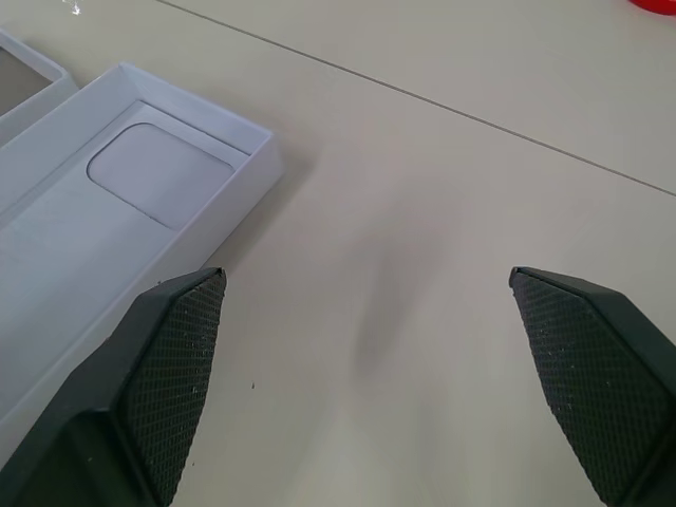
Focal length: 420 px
nearer to lens (the spot at (x=383, y=376) / the spot at (x=170, y=430)):
The spot at (x=170, y=430).
deeper object, the spot at (x=87, y=285) vs the spot at (x=50, y=95):
The spot at (x=50, y=95).
line length the spot at (x=170, y=430) to the spot at (x=87, y=285):
145 millimetres.
extra depth of the spot at (x=275, y=61) over the spot at (x=152, y=168):
43 millimetres.
